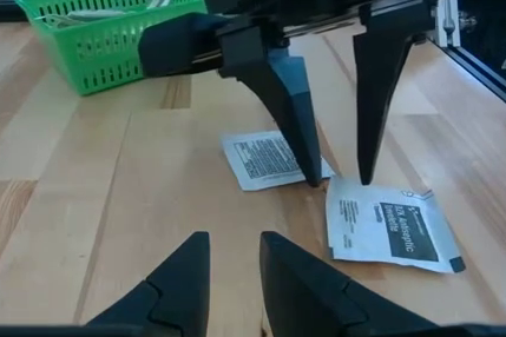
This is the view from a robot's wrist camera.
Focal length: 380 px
How far ahead along the tool axis is the square antiseptic towelette packet located at (386, 223) from the TCP? Roughly is fine.
Answer:
0.08 metres
Estimate depth: the green bin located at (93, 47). Roughly is fine.
Answer:
0.28 metres
pointing line of jaws within 0.04 metres of the square antiseptic towelette packet located at (386, 223)
Answer:
No
Give me the side offset to the green bin, measured from the fingertips. Roughly is fine.
Answer:
Left by 0.09 metres
